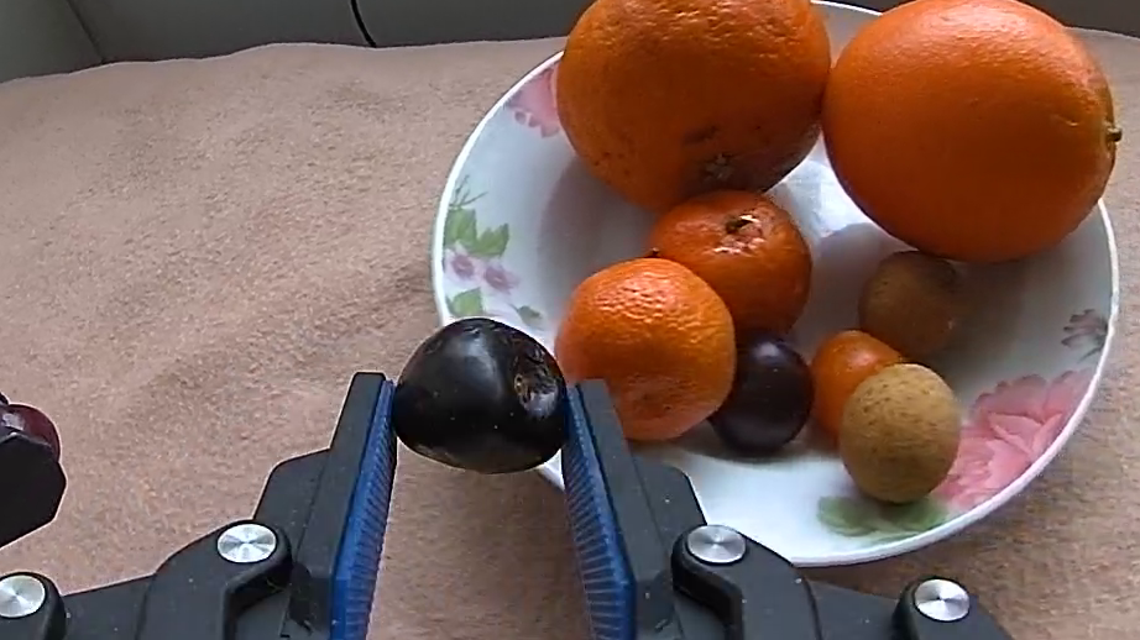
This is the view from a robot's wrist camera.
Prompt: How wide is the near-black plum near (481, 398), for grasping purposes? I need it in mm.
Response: 26 millimetres

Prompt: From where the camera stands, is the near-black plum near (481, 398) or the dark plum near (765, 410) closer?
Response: the near-black plum

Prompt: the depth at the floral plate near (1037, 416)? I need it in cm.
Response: 12.3 centimetres

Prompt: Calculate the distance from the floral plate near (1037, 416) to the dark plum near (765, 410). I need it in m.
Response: 0.063 metres

